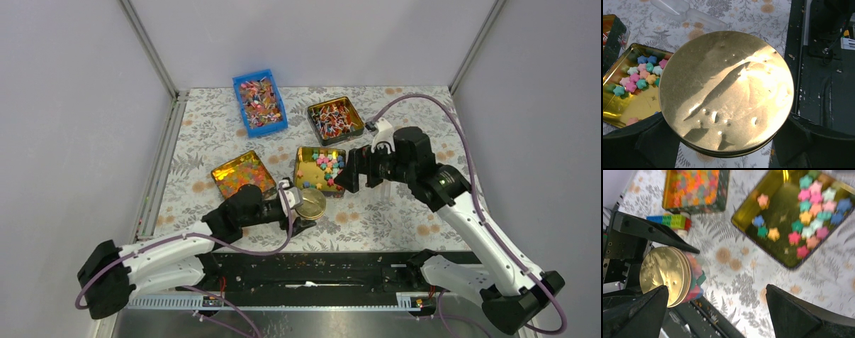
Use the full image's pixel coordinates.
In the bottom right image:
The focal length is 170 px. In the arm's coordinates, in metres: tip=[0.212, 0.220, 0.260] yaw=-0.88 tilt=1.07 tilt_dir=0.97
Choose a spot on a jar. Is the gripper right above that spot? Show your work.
Jar: at (665, 276)
Spot straight below the gripper: (769, 289)
Gap right in the image ≈ -0.092 m
Gap up in the image ≈ 0.018 m
Image right, in the arm's axes = (cos(yaw), sin(yaw)) = (cos(-0.88), sin(-0.88)) = (0.637, -0.771)
Image up, in the arm's axes = (-sin(yaw), cos(yaw)) = (0.771, 0.637)
Move = gap right · image right + gap up · image up = -0.092 · (0.637, -0.771) + 0.018 · (0.771, 0.637) = (-0.045, 0.082) m
New position = tip + move = (0.212, 0.220) + (-0.045, 0.082) = (0.167, 0.302) m
Distance to move = √((-0.045)² + 0.082²) = 0.094 m
Lined up (within 0.02 m)? 0.094 ≥ 0.02, so no
